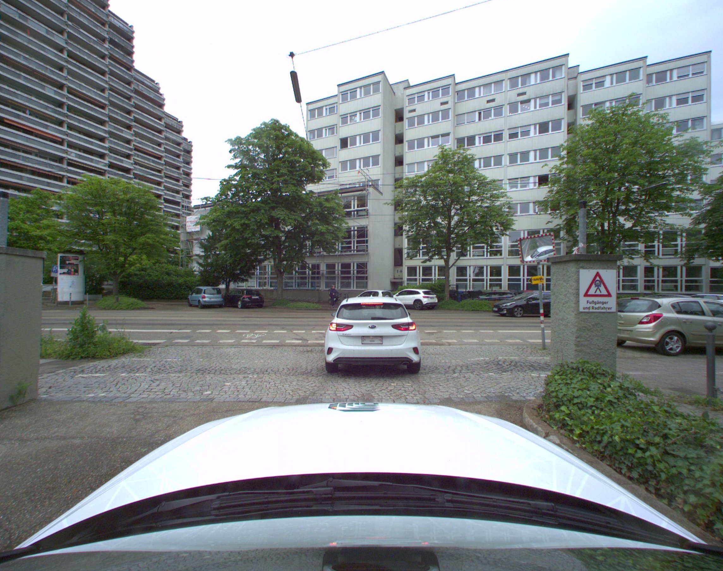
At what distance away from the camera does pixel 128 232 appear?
2290 centimetres

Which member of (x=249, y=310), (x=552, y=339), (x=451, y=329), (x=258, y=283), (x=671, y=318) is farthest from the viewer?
(x=258, y=283)

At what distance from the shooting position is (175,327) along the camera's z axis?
11796mm

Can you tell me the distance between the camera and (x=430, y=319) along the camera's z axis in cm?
1539

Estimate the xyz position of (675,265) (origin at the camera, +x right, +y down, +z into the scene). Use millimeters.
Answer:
(32702, -2070, 33419)

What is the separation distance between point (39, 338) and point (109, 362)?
278 centimetres

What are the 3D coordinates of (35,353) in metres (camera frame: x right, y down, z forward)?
(-4.30, 0.89, 3.85)

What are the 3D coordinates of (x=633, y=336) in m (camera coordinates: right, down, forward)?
(7.17, 1.33, 8.41)

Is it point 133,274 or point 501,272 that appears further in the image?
point 501,272

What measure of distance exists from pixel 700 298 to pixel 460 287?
92.4 feet

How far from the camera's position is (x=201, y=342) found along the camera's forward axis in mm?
9259

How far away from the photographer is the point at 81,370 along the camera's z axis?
219 inches

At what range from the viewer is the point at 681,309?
27.0 feet

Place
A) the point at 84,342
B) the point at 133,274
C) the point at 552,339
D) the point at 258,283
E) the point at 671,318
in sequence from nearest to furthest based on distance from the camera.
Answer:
the point at 552,339 < the point at 84,342 < the point at 671,318 < the point at 133,274 < the point at 258,283

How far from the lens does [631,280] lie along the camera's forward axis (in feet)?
118

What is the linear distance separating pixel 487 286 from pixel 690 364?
1157 inches

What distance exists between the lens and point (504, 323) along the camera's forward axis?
14211 millimetres

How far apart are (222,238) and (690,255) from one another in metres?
40.0

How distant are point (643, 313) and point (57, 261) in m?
38.5

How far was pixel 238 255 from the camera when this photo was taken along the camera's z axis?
944 inches

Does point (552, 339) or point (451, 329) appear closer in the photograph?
point (552, 339)

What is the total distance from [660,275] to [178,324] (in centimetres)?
4489

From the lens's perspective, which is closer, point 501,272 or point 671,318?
point 671,318
